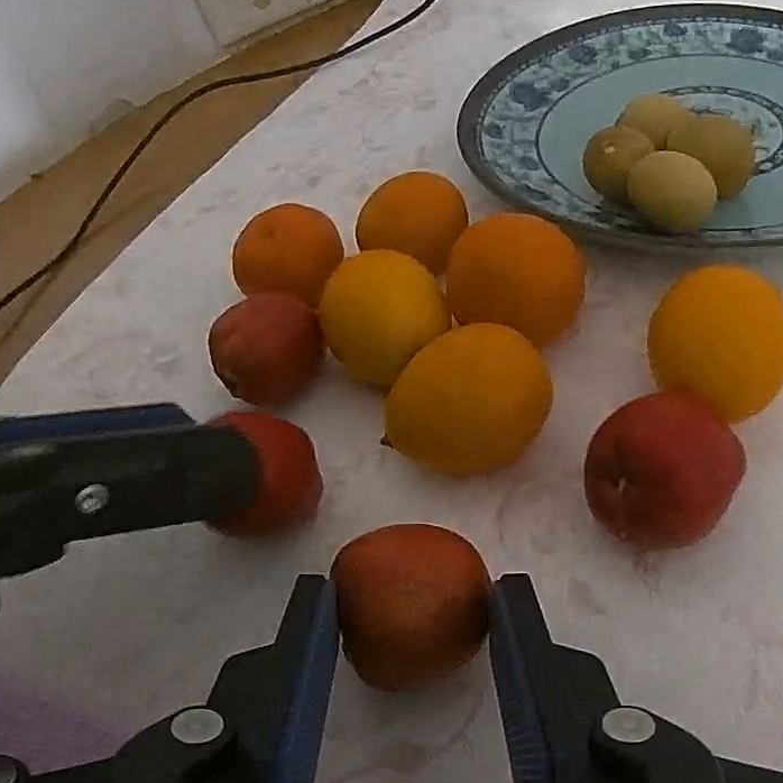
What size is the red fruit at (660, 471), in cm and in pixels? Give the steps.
Real size ≈ 3.1 cm
Endpoints: (614, 535), (709, 405)
Size in pixels = √((709 - 614)² + (535 - 405)²) = 161 px
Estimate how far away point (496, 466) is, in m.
0.152
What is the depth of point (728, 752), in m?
0.108
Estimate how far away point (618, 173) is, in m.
0.184
